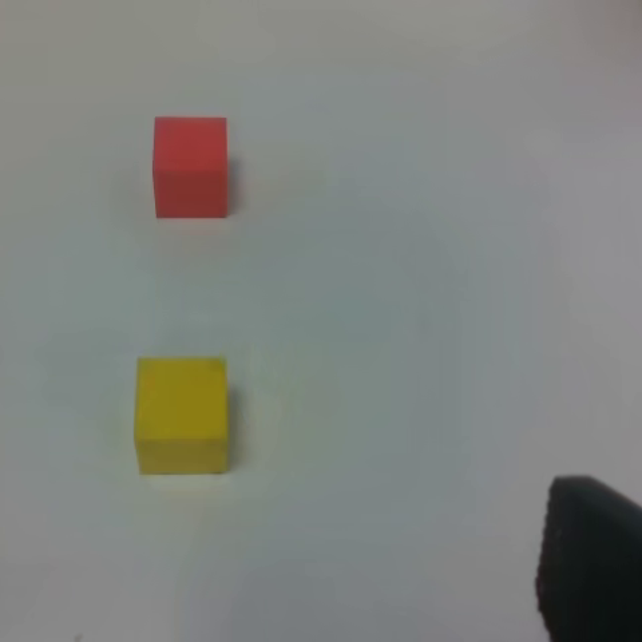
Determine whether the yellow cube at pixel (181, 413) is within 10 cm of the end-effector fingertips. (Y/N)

N

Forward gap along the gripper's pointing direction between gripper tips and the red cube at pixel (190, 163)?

33.2 cm

